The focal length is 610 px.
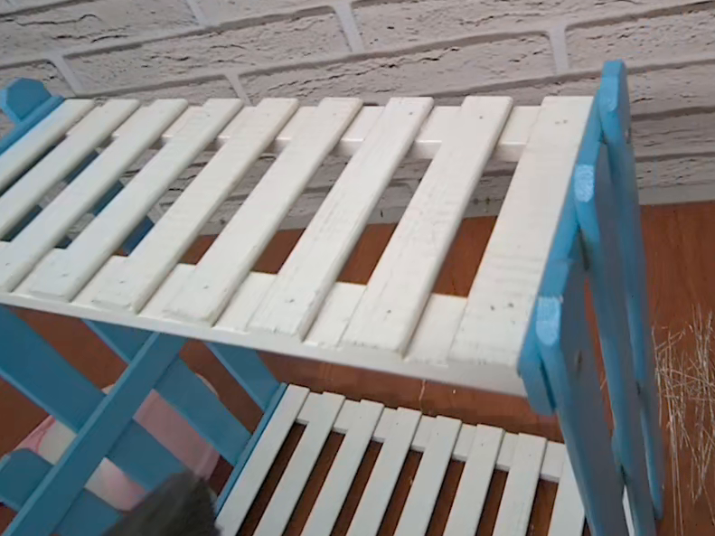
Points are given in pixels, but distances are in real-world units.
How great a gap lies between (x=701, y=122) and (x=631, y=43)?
0.324 ft

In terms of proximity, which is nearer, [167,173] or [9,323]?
[167,173]

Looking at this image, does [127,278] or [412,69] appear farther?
[412,69]

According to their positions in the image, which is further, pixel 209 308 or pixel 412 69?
pixel 412 69

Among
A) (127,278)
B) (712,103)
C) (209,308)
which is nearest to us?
(209,308)

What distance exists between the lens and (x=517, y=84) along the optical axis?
0.505 metres

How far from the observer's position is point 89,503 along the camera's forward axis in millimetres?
404

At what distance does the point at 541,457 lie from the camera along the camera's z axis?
0.411m

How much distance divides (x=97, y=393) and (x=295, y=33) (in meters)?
0.304

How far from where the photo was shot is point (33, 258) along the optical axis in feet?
0.885

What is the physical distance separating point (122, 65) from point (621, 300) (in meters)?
0.559

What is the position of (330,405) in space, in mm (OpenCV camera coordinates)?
(-14, 94, 511)

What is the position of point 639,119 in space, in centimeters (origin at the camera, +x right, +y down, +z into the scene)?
(24.9, -12.1, 49.2)

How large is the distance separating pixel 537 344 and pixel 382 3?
0.418m

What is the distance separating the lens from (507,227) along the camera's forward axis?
0.178 meters

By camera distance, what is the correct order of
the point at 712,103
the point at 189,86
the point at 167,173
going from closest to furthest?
1. the point at 167,173
2. the point at 712,103
3. the point at 189,86

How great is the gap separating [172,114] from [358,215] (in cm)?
13.4

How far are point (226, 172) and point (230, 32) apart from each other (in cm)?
35.0

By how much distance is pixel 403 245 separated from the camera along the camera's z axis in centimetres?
19.6

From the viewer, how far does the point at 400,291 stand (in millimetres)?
184

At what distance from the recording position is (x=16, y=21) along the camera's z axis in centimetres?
62.7

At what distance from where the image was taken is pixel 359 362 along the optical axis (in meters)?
0.182

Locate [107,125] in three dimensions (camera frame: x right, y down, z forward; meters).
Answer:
(-0.116, -0.067, 0.325)
